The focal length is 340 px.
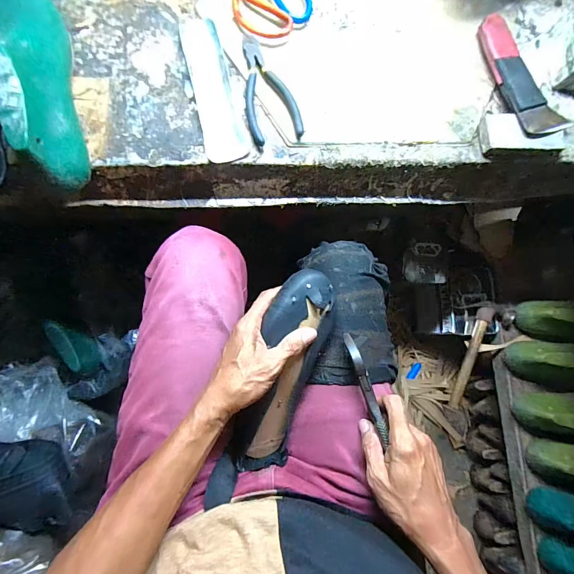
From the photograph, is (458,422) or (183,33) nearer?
(183,33)

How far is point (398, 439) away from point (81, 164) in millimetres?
461

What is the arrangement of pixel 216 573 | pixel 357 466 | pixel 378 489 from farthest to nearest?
pixel 357 466 → pixel 378 489 → pixel 216 573

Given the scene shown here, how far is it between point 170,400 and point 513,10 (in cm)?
71.4

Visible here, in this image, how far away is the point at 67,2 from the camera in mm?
434

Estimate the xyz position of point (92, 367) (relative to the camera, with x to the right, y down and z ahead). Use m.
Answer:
(-0.412, 0.171, 0.716)

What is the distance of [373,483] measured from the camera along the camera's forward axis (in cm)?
36.6

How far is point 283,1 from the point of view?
0.450 m

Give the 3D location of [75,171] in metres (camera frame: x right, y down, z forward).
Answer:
(-0.231, -0.126, 0.368)

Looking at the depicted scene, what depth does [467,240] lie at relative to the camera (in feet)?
2.278

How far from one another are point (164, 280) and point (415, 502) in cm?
37.8

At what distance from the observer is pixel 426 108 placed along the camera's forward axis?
448 millimetres

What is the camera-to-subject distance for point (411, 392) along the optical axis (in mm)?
935

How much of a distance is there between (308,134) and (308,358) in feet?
0.936

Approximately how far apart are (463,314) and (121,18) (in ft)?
2.785

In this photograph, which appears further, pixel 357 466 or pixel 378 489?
pixel 357 466

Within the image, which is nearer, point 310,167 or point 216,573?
point 216,573

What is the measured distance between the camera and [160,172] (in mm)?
428

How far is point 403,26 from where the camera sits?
0.466m

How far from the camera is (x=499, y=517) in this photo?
2.719ft

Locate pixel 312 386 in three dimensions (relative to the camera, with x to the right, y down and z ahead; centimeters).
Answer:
(3.4, 13.2, 44.6)

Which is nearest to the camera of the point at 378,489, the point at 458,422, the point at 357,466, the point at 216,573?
the point at 216,573

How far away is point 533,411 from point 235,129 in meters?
0.771
